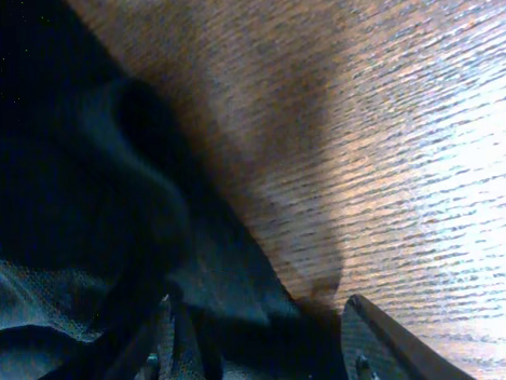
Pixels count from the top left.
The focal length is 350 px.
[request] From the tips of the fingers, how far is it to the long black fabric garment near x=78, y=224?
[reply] My estimate: 5.7 cm.
